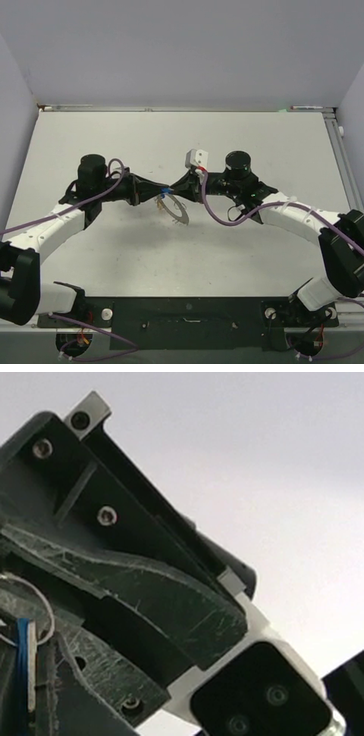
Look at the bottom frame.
The spot at pixel (0, 705) has a depth from the camera of 0.094 metres.
Of the two, the spot at pixel (164, 582) and the spot at pixel (201, 720), the one nearest the camera is the spot at pixel (164, 582).
The spot at pixel (136, 545) has a depth from the camera of 0.208 metres.
Looking at the spot at pixel (52, 571) and the spot at pixel (111, 692), what sits nearer the lens is the spot at pixel (52, 571).
The spot at pixel (84, 449) sits 0.201 metres from the camera.
